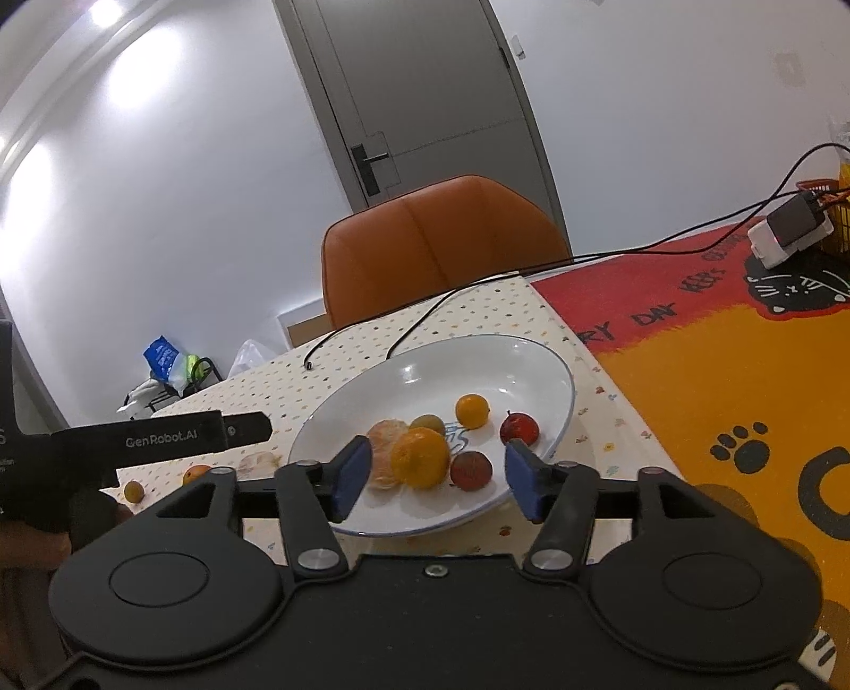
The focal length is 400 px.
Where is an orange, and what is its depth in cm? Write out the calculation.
Position in the image: (420, 454)
Edge pixels: (420, 427), (420, 488)
Apparent size = 488 - 427 = 61 px
True size: about 3.9 cm
Depth = focal length * true size / apparent size = 400 * 3.9 / 61 = 25.6 cm
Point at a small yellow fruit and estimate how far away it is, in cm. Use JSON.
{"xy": [134, 492], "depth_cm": 34.0}
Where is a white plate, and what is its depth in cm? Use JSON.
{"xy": [518, 374], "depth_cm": 29.8}
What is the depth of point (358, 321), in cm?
63.3
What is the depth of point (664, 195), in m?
0.859
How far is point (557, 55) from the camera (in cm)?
101.4
